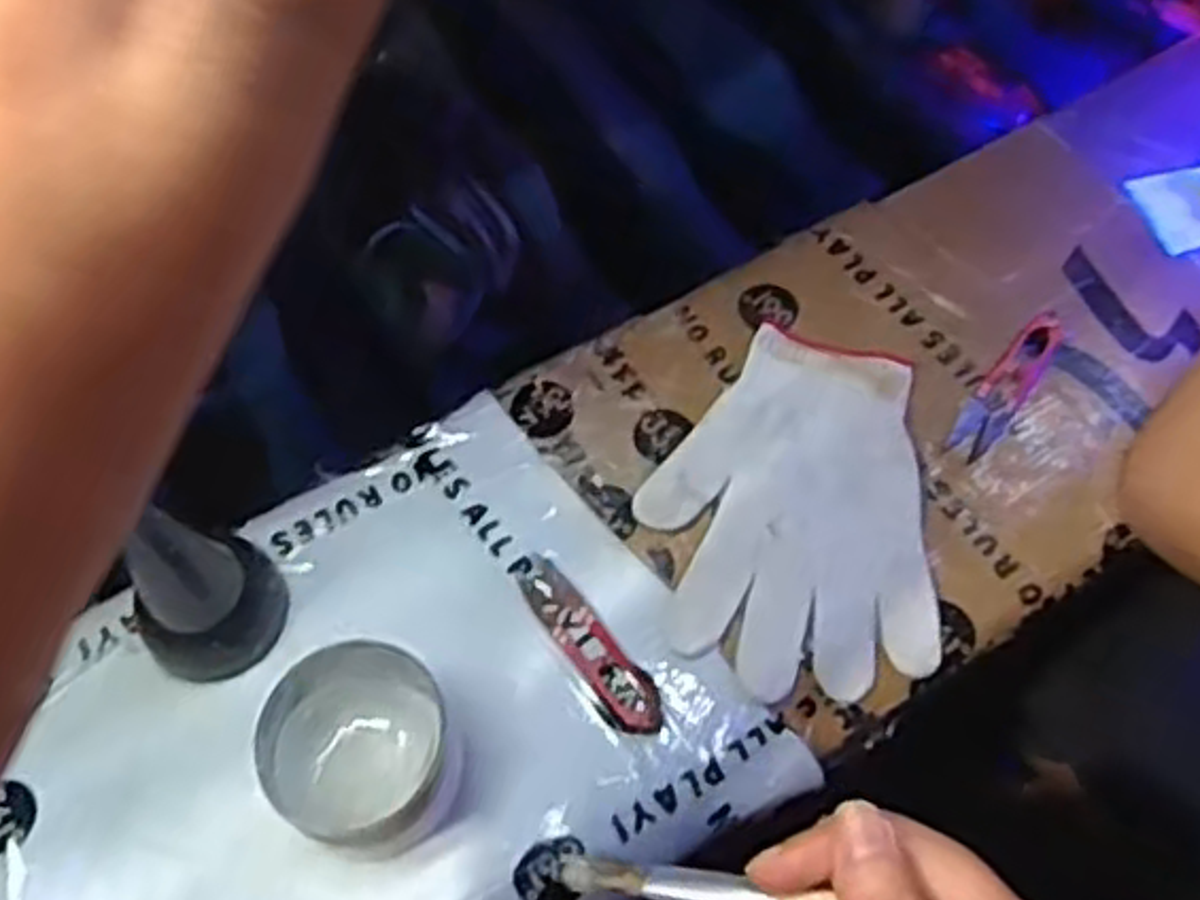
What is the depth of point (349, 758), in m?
0.516
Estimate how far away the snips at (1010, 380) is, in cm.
65.1
